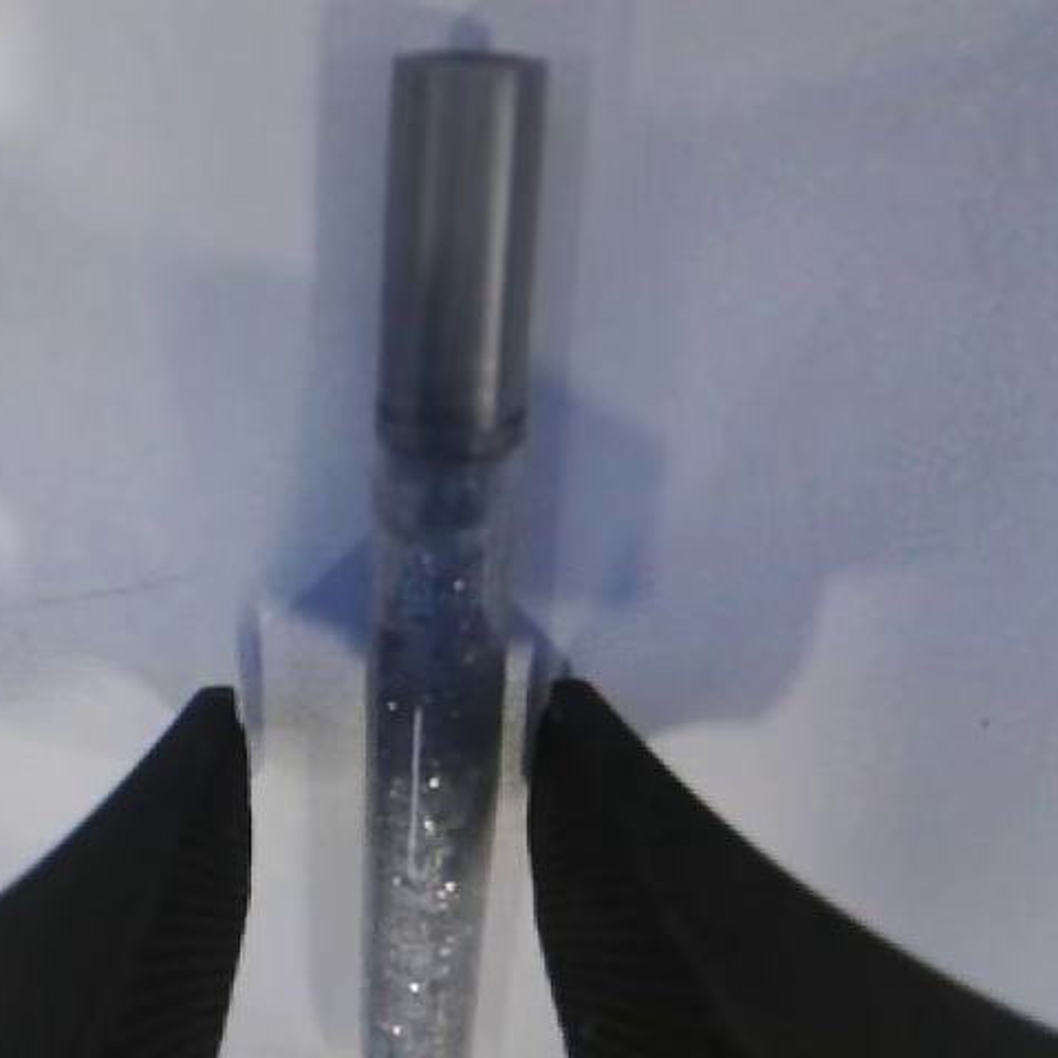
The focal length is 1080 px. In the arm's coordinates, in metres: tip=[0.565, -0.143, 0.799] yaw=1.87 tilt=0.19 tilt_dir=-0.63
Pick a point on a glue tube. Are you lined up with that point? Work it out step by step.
Glue tube: at (448, 662)
Where the gripper would land: (384, 715)
Error right in the picture: about 0.007 m
Error up in the picture: about 0.012 m
Picture right, in the arm's axes = (cos(yaw), sin(yaw)) = (cos(1.87), sin(1.87)) = (-0.295, 0.956)
Picture up, in the arm's axes = (-sin(yaw), cos(yaw)) = (-0.956, -0.295)
Move = error right * picture right + error up * picture up = 0.007 * (-0.295, 0.956) + 0.012 * (-0.956, -0.295) = (-0.014, 0.003) m
Target = tip + move = (0.565, -0.143) + (-0.014, 0.003) = (0.551, -0.140) m
Length of the move = sqrt((-0.014)^2 + 0.003^2) = 0.014 m
Lined up (within 0.02 m)? 0.014 < 0.02, so yes
